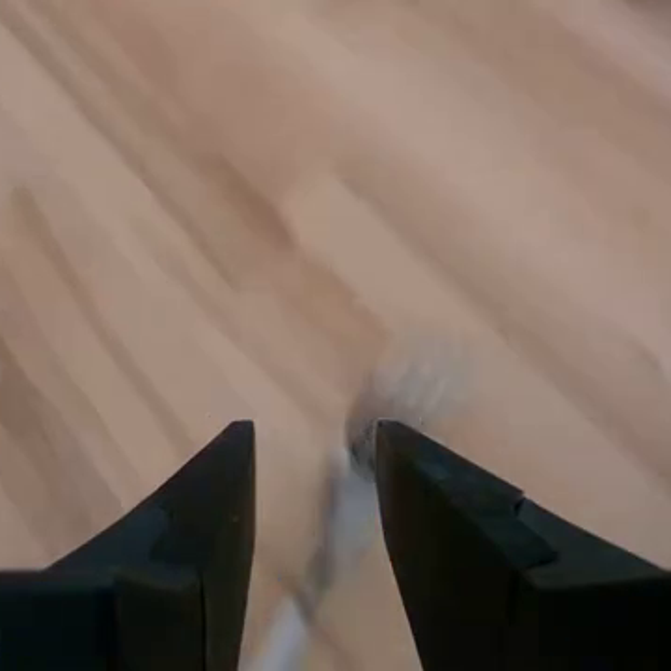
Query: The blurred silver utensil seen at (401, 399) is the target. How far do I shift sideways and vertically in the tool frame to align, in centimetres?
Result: 2.8 centimetres to the right and 2.0 centimetres down
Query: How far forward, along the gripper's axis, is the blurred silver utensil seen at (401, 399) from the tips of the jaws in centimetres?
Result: around 6.0 centimetres
